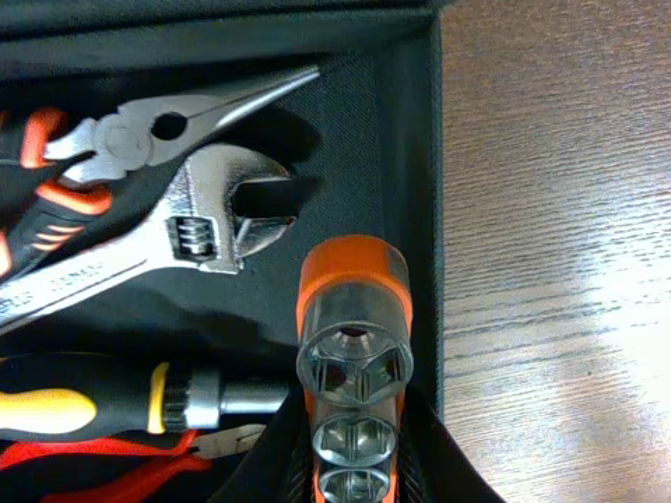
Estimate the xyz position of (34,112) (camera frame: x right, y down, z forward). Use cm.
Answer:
(-8.5, -3.9, 13.2)

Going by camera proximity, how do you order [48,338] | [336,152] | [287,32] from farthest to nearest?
1. [48,338]
2. [336,152]
3. [287,32]

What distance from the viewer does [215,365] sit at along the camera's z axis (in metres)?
0.171

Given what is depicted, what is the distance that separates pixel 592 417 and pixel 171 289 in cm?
18.8

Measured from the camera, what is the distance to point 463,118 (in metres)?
0.149

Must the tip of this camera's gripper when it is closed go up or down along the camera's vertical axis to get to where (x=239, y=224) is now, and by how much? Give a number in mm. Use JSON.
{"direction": "up", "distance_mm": 43}

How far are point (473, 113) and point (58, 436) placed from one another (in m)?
0.174

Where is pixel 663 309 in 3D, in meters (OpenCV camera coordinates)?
(0.135, 0.024, 0.178)

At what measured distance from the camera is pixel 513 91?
0.479 feet

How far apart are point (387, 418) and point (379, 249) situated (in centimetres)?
3.2

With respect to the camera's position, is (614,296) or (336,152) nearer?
(336,152)

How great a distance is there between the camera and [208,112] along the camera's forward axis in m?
0.132

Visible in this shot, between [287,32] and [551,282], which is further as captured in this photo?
[551,282]

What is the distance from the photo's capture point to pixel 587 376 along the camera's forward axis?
0.621ft

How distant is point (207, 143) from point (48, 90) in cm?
4.9

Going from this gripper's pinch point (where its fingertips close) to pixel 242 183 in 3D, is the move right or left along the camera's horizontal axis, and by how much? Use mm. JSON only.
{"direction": "left", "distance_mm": 33}

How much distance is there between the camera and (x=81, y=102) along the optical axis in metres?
0.139

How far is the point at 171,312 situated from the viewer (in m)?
0.168

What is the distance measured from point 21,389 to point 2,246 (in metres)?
0.046

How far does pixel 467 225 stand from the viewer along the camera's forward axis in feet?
0.533

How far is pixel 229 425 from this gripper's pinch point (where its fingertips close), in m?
0.101

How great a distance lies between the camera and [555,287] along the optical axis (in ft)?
0.567

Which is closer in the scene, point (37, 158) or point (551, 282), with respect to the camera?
point (37, 158)

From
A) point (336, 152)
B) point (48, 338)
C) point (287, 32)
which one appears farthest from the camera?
point (48, 338)

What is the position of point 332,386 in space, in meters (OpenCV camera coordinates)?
(0.000, 0.023, 0.077)

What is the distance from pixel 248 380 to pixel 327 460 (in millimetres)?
97

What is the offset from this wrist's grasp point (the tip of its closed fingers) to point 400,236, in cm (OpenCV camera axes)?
(1.8, -3.9, 5.9)
